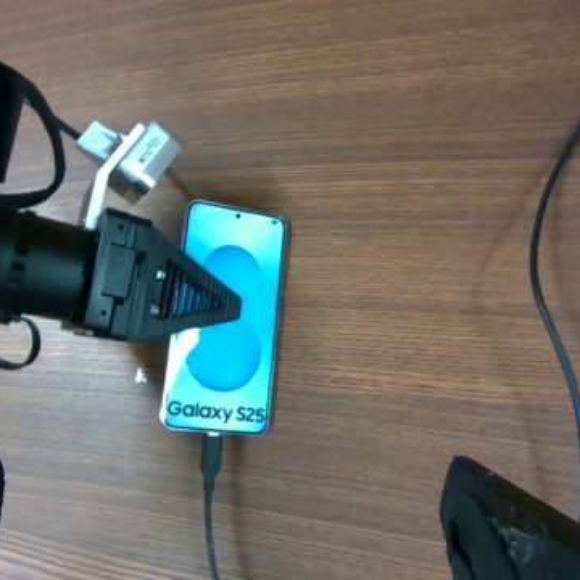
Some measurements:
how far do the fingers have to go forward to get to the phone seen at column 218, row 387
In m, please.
0.205 m.
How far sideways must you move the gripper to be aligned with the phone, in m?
Left: 0.004 m.
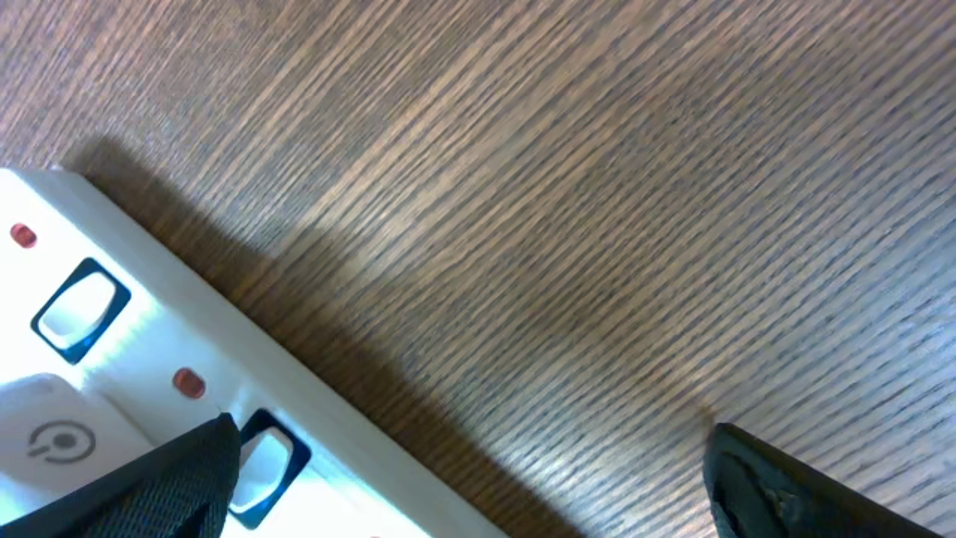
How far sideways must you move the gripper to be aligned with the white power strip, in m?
Left: 0.022 m.
